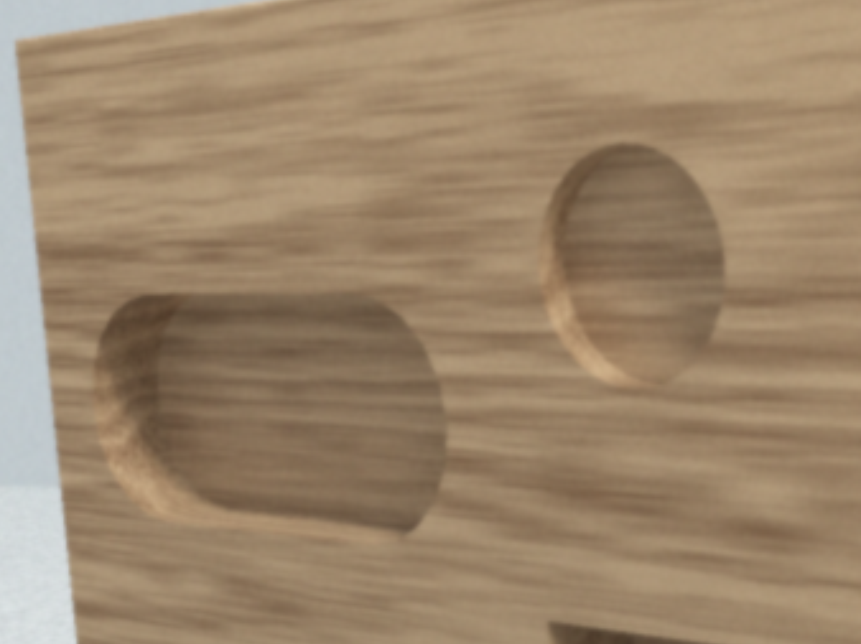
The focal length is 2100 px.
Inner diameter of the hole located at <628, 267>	3.4 centimetres
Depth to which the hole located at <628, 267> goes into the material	0.6 centimetres
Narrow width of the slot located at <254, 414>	4.1 centimetres
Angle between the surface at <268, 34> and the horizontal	90°
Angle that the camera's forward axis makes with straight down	86°
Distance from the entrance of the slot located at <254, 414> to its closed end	1.5 centimetres
